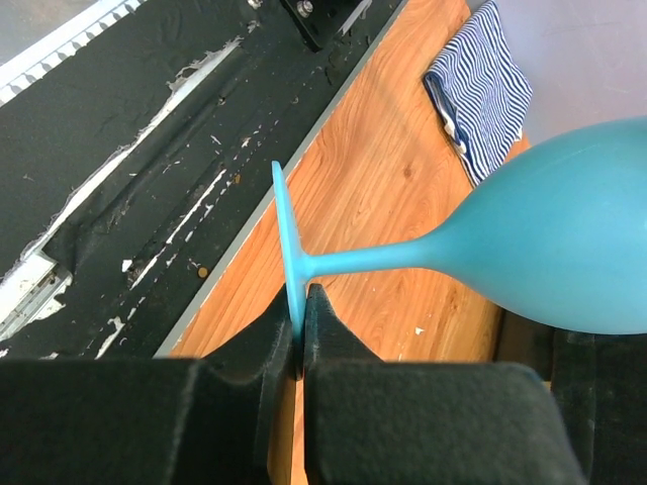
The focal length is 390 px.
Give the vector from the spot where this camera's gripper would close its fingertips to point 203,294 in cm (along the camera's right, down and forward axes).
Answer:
(-7.1, 1.7, 11.1)

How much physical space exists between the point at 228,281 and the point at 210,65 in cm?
15.2

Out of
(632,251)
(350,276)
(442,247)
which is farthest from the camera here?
(350,276)

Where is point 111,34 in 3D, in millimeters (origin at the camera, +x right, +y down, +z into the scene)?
(-123, -121, 229)

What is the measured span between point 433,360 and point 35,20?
440 mm

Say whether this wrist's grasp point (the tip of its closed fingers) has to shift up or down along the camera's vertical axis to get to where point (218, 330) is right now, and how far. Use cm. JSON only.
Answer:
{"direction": "down", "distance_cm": 4.1}

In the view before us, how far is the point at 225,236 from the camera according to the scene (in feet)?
0.910

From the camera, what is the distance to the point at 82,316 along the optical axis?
0.685 ft

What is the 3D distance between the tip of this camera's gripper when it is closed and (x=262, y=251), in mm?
150

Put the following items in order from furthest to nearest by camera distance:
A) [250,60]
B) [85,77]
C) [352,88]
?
[352,88] → [250,60] → [85,77]

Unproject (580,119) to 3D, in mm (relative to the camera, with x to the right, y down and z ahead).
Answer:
(466, -215, 696)

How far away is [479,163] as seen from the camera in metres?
0.539

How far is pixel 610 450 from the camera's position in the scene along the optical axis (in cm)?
36.5

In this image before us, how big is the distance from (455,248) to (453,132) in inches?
15.93

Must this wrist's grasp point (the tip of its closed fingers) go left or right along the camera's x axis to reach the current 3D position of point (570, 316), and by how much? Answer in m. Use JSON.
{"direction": "right", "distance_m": 0.088}

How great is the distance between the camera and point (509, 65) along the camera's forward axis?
644 mm

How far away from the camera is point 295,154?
327 mm

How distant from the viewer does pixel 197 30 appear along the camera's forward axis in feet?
0.880

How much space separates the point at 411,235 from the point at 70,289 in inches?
12.81

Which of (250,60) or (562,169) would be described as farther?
(250,60)

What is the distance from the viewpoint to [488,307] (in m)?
0.547

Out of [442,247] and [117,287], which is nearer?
[442,247]

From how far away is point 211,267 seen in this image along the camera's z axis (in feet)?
0.878

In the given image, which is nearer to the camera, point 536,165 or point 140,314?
point 536,165

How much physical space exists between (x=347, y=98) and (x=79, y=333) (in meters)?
0.296

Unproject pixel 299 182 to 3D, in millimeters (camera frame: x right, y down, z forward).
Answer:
(-17, -48, 326)

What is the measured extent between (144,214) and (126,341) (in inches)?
2.94
